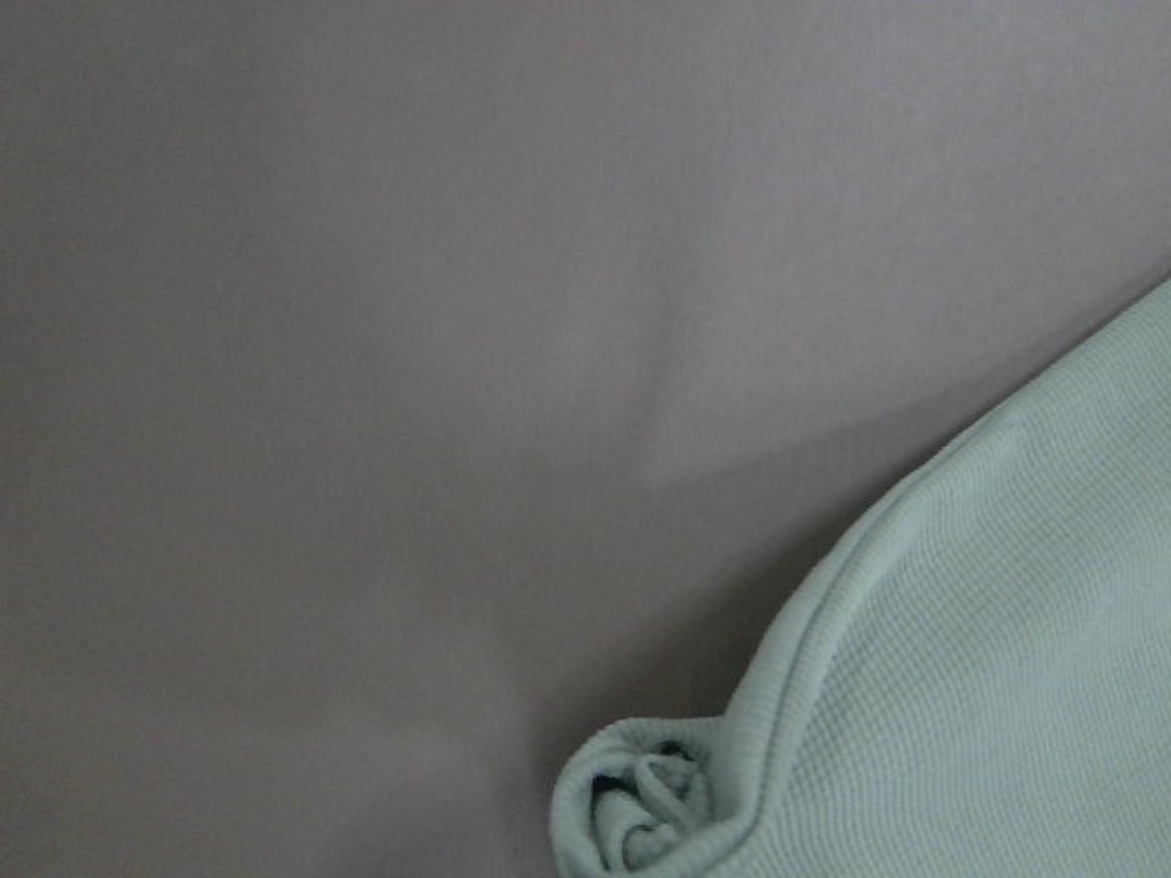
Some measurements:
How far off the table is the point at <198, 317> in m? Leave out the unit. 0.000
